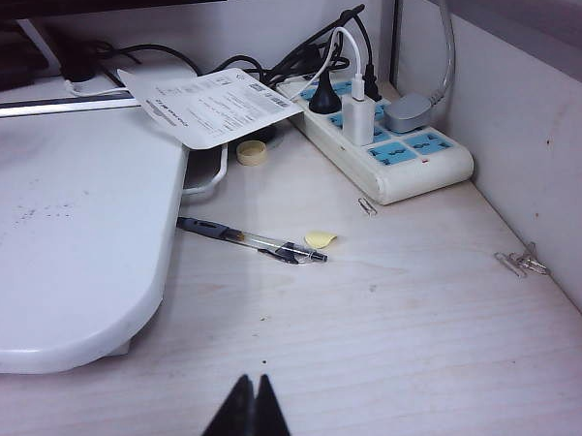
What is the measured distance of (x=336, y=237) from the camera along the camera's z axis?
14.34 inches

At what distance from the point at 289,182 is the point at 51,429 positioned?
0.277 meters

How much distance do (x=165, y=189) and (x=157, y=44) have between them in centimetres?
33.3

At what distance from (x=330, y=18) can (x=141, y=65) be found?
0.254 m

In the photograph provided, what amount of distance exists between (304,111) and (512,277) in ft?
0.917

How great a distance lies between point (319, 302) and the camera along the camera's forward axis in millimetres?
308

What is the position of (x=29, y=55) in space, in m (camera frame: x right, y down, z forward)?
(-0.318, -0.198, 0.539)

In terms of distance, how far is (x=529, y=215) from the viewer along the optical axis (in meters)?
0.340

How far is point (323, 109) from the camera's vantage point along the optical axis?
0.482 m

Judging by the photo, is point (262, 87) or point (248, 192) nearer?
point (248, 192)

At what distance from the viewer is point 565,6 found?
279mm

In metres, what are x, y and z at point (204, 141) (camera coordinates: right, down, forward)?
(-0.077, -0.068, 0.396)

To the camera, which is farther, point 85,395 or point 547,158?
point 547,158

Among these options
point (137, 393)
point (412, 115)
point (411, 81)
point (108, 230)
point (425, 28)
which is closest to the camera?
point (137, 393)

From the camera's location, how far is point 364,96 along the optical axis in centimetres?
40.1

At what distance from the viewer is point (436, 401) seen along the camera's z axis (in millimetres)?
247

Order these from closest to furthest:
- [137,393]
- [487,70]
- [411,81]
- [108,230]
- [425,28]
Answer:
1. [137,393]
2. [108,230]
3. [487,70]
4. [425,28]
5. [411,81]

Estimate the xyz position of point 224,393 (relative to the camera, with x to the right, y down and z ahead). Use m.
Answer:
(-0.038, 0.101, 0.257)

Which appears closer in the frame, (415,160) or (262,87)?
(415,160)

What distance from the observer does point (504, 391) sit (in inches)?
9.82

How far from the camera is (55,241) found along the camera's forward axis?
0.285m

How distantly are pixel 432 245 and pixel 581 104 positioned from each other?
14.0cm

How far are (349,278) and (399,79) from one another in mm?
374
